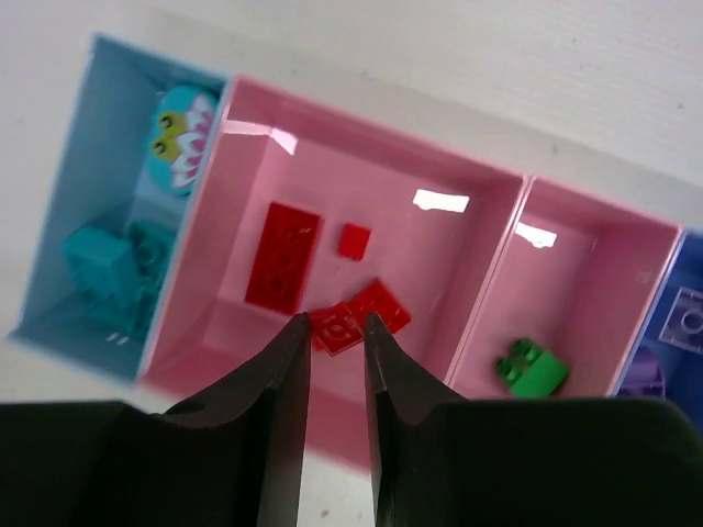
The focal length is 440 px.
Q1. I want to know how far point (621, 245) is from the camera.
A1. It's roughly 0.237 metres from the lens.

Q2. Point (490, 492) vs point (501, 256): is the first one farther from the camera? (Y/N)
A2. N.

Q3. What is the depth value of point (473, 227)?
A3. I'd estimate 0.268 metres.

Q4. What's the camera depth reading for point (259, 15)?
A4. 0.275 metres, roughly.

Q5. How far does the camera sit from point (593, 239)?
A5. I'd estimate 0.264 metres.

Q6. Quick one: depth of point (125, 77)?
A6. Point (125, 77) sits about 0.239 metres away.

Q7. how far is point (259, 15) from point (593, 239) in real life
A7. They're about 0.252 metres apart.

